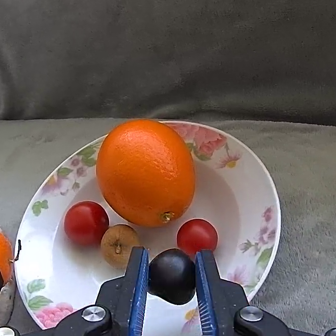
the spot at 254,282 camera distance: 13.5 centimetres.
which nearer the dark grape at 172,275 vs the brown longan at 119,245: The dark grape.
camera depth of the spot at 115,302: 8.5 centimetres.
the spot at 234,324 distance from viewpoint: 7.6 centimetres.
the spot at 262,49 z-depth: 22.9 centimetres.
